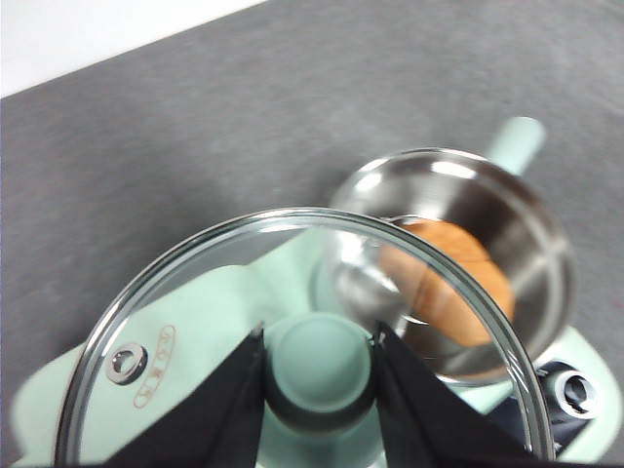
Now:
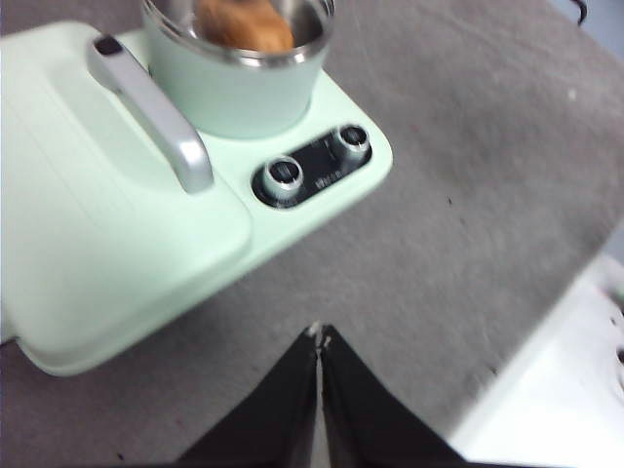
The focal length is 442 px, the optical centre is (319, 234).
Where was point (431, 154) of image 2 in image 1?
out of view
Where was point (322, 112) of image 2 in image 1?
hidden
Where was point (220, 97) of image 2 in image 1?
hidden
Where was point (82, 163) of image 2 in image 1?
out of view
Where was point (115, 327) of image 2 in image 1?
out of view
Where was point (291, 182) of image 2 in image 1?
out of view
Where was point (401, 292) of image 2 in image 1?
out of view
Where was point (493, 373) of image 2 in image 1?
out of view
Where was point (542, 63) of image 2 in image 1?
out of view
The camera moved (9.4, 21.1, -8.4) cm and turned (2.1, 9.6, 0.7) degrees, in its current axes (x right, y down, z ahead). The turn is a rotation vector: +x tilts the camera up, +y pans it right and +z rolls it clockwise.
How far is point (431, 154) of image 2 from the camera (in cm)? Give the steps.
Match in image 1: out of view, so can't triangulate
Estimated depth ~ 53.4 cm
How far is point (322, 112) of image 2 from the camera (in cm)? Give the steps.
Match in image 1: hidden, so can't triangulate
Estimated depth ~ 44.2 cm
